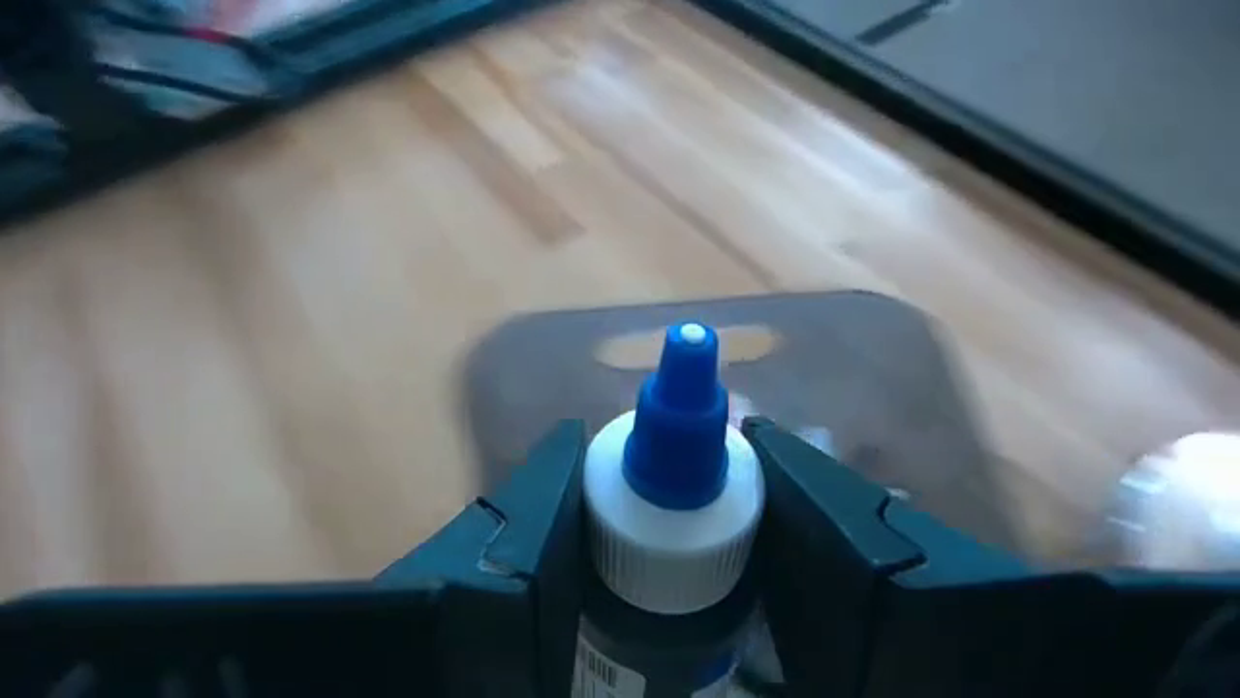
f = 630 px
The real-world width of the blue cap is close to 1.2 centimetres.
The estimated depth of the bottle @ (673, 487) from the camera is 8.3 centimetres.
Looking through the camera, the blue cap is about 8.1 centimetres away.
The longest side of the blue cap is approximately 2.5 centimetres.
